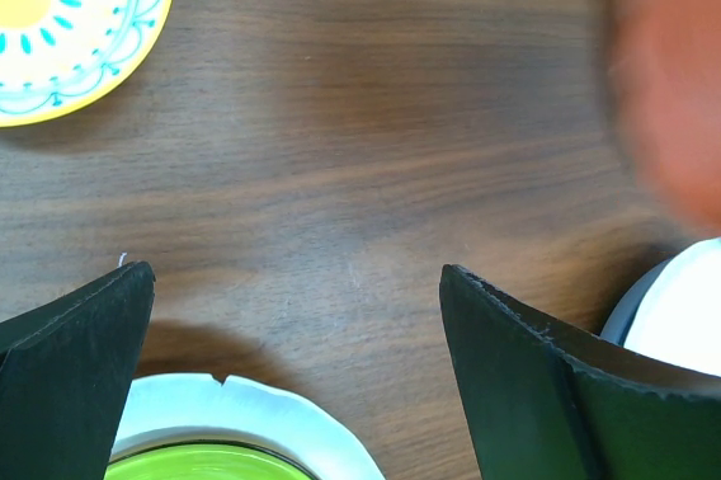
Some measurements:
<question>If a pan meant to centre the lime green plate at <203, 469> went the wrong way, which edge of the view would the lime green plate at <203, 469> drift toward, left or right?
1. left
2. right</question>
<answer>1</answer>
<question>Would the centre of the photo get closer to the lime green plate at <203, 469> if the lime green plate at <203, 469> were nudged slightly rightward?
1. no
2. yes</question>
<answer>2</answer>
